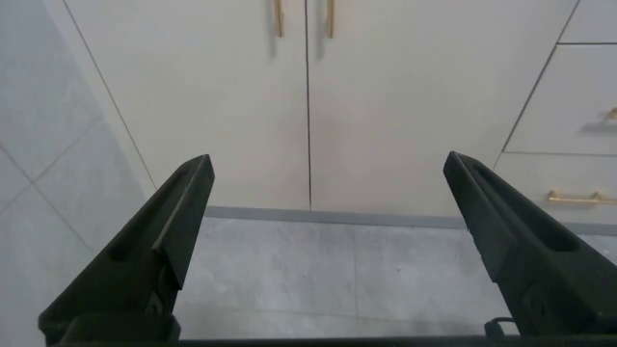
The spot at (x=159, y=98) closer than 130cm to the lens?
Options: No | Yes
Yes
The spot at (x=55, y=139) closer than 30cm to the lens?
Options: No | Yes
No
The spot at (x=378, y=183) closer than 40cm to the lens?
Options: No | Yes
No
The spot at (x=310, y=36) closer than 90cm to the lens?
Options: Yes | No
Yes
